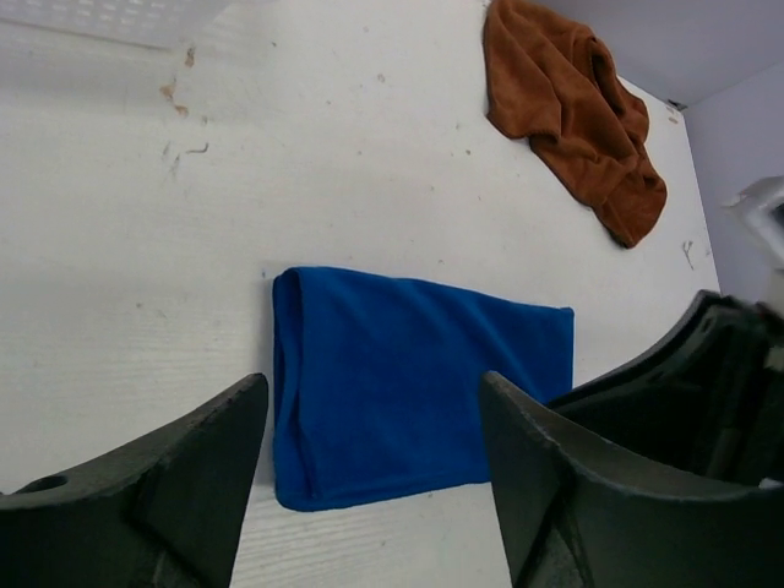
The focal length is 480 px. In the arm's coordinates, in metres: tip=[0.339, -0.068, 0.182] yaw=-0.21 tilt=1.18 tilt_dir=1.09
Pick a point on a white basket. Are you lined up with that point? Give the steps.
White basket: at (156, 23)
Where the gripper would land if lowered straight down: (224, 399)
Gap right in the image ≈ -0.068 m
Gap up in the image ≈ 0.206 m
Image right, in the arm's axes = (cos(yaw), sin(yaw)) = (cos(-0.21), sin(-0.21)) = (0.978, -0.208)
Image up, in the arm's axes = (-sin(yaw), cos(yaw)) = (0.208, 0.978)
Move = gap right × image right + gap up × image up = -0.068 × (0.978, -0.208) + 0.206 × (0.208, 0.978) = (-0.024, 0.216) m
Goal = tip + move = (0.339, -0.068) + (-0.024, 0.216) = (0.315, 0.148) m
Distance to move = √((-0.024)² + 0.216²) = 0.217 m
Lined up (within 0.02 m)? 0.217 ≥ 0.02, so no
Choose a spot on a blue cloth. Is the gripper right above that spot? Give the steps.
Blue cloth: at (382, 358)
Where the gripper would land if lowered straight down: (224, 399)
Gap right in the image ≈ 0.107 m
Gap up in the image ≈ 0.032 m
Image right, in the arm's axes = (cos(yaw), sin(yaw)) = (cos(-0.21), sin(-0.21)) = (0.978, -0.208)
Image up, in the arm's axes = (-sin(yaw), cos(yaw)) = (0.208, 0.978)
Move = gap right × image right + gap up × image up = 0.107 × (0.978, -0.208) + 0.032 × (0.208, 0.978) = (0.111, 0.009) m
Goal = tip + move = (0.339, -0.068) + (0.111, 0.009) = (0.450, -0.059) m
Distance to move = √(0.111² + 0.009²) = 0.111 m
Lined up (within 0.02 m)? 0.111 ≥ 0.02, so no
